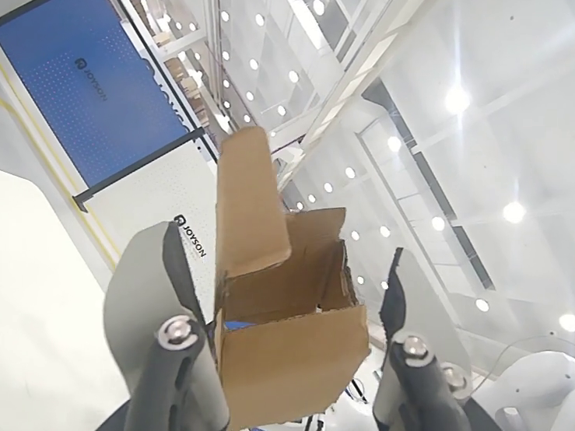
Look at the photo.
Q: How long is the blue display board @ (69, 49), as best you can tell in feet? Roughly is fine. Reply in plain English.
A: A ruler laid along the blue display board @ (69, 49) would read about 5 feet.
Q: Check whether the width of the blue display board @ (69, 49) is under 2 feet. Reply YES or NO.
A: NO
